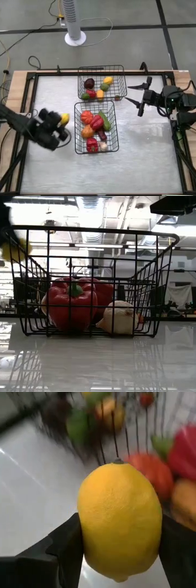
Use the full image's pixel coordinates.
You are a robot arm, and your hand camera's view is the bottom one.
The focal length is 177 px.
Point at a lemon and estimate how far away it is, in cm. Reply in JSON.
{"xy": [119, 521], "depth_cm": 8.1}
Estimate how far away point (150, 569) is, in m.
0.234
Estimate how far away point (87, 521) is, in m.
0.087
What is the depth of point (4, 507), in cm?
28.9
